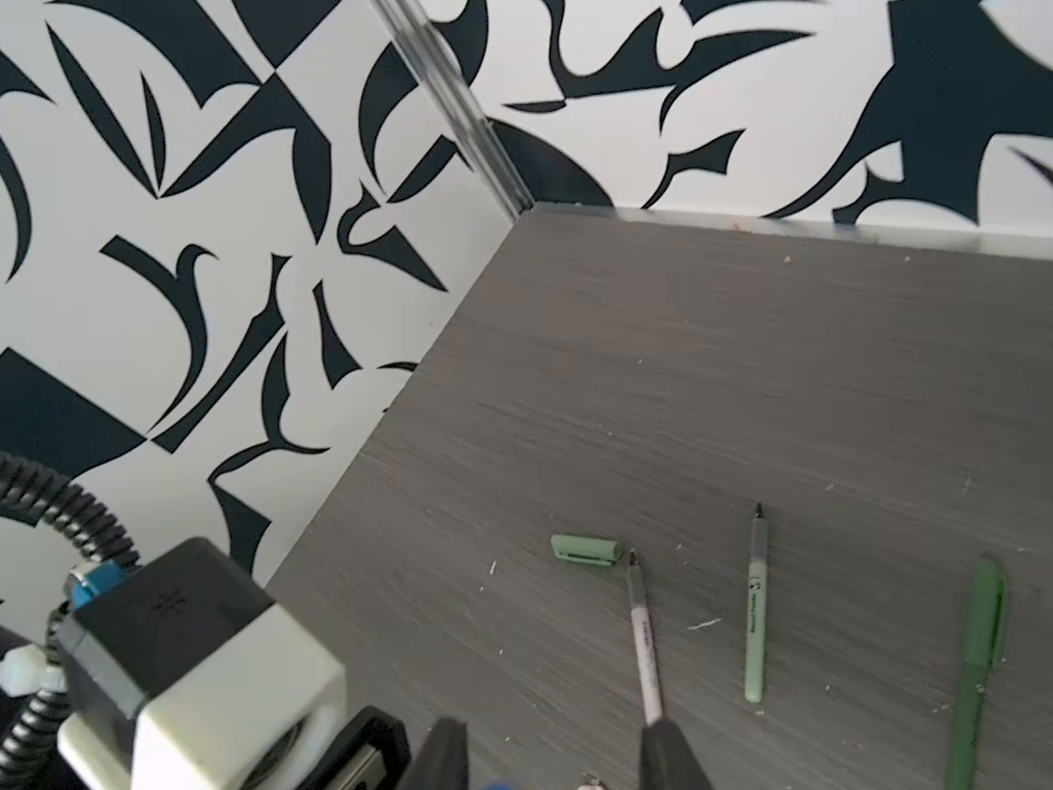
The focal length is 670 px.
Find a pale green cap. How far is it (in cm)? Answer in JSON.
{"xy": [586, 550], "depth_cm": 51.9}
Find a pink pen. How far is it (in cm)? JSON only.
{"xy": [646, 643], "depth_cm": 45.7}
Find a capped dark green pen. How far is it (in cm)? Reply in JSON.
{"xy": [977, 695], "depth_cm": 35.8}
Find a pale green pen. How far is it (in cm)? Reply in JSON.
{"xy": [757, 612], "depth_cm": 43.4}
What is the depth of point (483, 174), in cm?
86.8
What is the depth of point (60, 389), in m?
0.586
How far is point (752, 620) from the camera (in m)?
0.432
